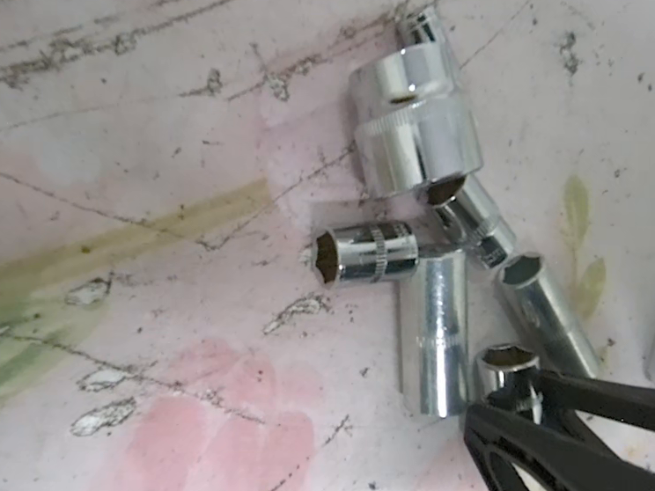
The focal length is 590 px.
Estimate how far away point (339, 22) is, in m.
0.164
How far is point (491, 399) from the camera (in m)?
0.192
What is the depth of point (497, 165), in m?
0.196
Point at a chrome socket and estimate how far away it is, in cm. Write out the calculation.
Position in the image: (368, 251)
Edge pixels: (310, 262), (418, 246)
Apparent size = √((418 − 310)² + (262 − 246)²) = 109 px
Physical size ≈ 3.0 cm
Distance = focal length × physical size / apparent size = 590 × 3.0 / 109 = 16.2 cm
